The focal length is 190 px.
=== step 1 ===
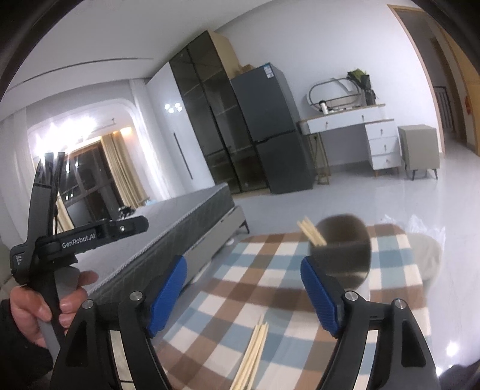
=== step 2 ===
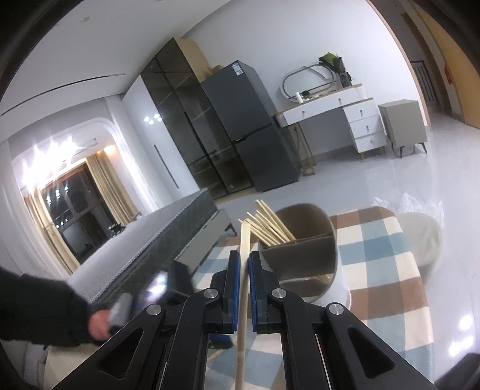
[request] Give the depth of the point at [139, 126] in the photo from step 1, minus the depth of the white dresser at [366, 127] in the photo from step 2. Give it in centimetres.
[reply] 112 centimeters
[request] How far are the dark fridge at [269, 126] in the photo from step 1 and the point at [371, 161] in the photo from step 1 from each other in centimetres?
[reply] approximately 111 centimeters
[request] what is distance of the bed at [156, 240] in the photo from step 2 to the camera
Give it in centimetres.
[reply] approximately 88 centimeters
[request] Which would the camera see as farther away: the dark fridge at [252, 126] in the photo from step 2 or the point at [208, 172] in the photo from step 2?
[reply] the point at [208, 172] in the photo from step 2
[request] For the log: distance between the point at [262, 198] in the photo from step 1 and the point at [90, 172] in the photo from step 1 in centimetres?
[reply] approximately 395 centimeters
